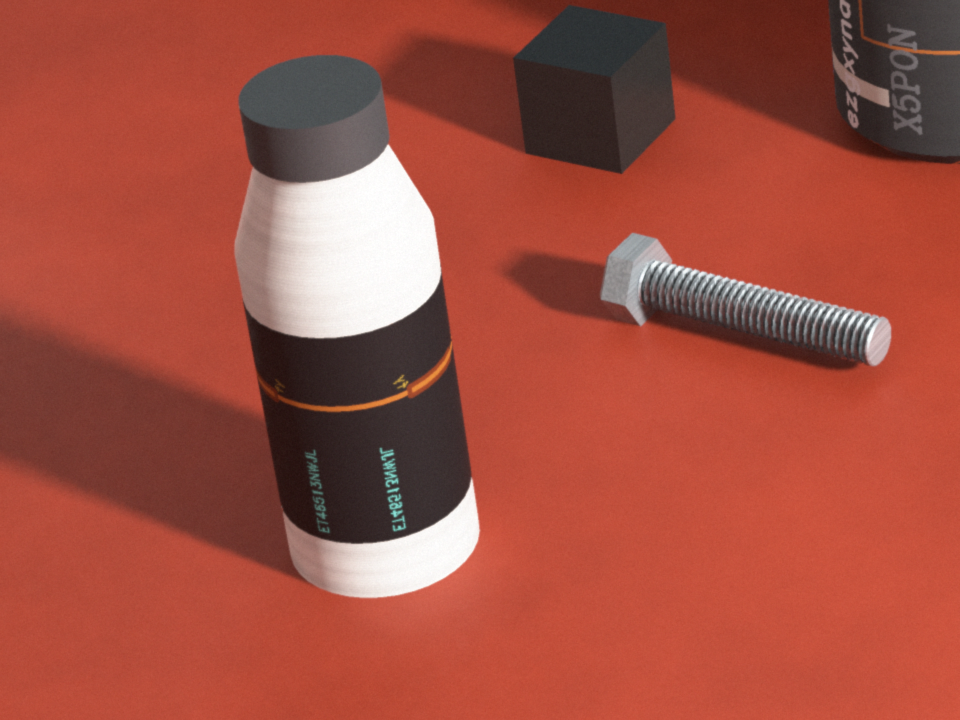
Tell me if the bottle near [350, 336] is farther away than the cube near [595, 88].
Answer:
no
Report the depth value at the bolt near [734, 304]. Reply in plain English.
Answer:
Depth: 87.1 centimeters.
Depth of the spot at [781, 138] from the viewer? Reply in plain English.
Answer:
Its depth is about 95.5 centimeters.
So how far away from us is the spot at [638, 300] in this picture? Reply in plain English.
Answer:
Looks like 88.7 centimeters.
